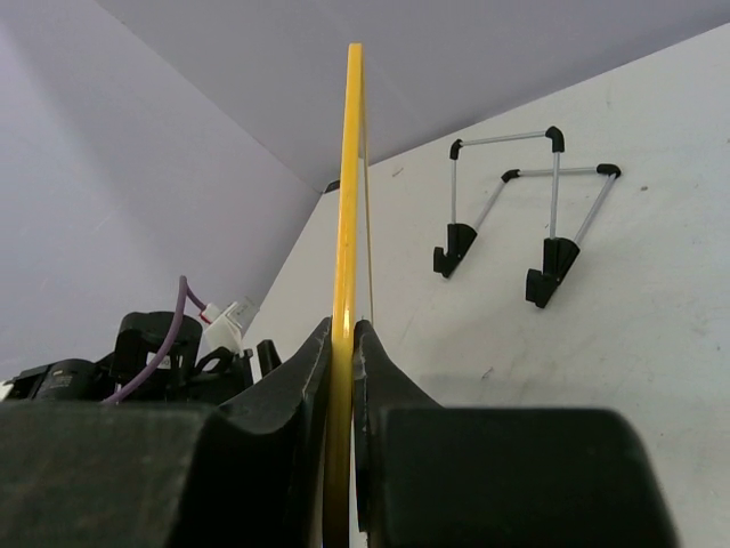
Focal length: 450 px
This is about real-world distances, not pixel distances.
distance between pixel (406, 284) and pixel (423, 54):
354 millimetres
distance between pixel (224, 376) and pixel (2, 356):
500 millimetres
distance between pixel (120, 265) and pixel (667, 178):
846 millimetres
